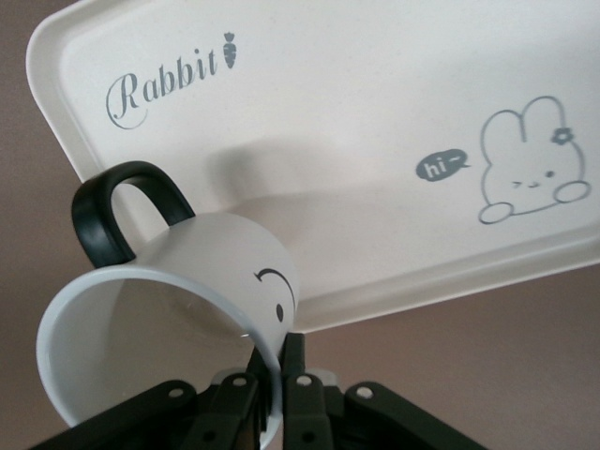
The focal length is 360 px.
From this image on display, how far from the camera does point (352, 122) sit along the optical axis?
198 mm

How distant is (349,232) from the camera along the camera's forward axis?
222 millimetres

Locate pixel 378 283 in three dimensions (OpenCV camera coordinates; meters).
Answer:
(0.048, 0.035, 0.234)

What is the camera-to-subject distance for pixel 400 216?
0.215m

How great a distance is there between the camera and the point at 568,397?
253 millimetres

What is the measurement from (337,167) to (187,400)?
0.143 meters

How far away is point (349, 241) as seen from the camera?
0.737 feet

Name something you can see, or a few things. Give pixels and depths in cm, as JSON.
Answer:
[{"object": "cup", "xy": [188, 310], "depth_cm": 21.6}, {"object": "tray", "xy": [356, 151], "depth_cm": 20.4}]

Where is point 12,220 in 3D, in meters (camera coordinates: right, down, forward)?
(-0.196, -0.006, 0.243)

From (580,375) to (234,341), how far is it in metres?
0.234

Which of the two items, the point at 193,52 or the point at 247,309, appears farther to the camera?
the point at 193,52

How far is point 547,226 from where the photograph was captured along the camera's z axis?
20.8 centimetres

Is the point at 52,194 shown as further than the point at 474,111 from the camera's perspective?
Yes

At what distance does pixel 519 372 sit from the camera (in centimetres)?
25.0

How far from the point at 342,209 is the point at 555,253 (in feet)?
0.420

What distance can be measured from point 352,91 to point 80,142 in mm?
162

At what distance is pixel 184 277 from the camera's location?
11.9 cm

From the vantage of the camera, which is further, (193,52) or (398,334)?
(398,334)
